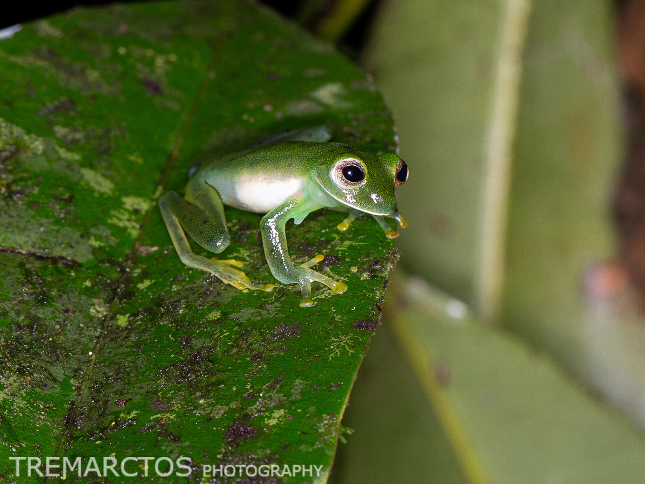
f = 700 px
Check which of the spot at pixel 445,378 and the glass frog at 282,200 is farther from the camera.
The farther one is the spot at pixel 445,378.
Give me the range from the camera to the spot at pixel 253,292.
2.8 inches.
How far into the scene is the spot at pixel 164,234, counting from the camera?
Somewhere near 3.1 inches.
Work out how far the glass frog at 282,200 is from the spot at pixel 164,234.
Best guess: 0.6 inches.
